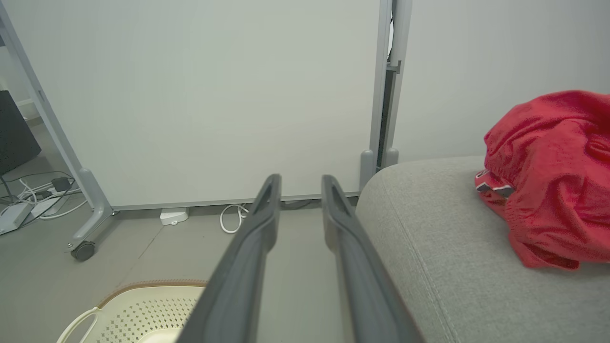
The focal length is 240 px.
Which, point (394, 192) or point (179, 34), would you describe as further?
point (179, 34)

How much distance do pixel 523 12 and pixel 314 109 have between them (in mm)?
577

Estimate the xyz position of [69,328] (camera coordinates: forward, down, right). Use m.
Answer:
(0.367, 0.271, -0.399)

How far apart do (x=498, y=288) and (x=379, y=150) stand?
581mm

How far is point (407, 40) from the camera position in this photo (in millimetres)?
581

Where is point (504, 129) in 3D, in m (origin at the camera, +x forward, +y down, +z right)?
(0.256, -0.045, 0.228)

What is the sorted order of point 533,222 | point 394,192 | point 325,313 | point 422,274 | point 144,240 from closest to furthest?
point 533,222
point 422,274
point 394,192
point 325,313
point 144,240

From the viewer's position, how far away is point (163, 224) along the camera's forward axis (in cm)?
85.1

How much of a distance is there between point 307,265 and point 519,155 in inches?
22.04

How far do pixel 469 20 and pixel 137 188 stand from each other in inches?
43.76

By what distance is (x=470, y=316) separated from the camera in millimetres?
196

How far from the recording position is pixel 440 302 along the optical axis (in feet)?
0.718

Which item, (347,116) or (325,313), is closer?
(325,313)

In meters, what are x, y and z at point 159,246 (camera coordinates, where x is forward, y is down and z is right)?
(0.761, 0.255, -0.476)

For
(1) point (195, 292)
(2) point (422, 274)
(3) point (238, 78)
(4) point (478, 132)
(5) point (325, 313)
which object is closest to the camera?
(2) point (422, 274)

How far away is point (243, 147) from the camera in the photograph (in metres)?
0.726

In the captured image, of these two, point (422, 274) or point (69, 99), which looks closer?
point (422, 274)

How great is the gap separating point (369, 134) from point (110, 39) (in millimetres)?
744

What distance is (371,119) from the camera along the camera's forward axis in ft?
2.254

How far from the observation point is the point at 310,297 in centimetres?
58.4

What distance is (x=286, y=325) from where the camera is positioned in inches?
20.82

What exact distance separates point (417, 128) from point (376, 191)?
1.282ft

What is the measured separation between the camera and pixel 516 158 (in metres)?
0.239
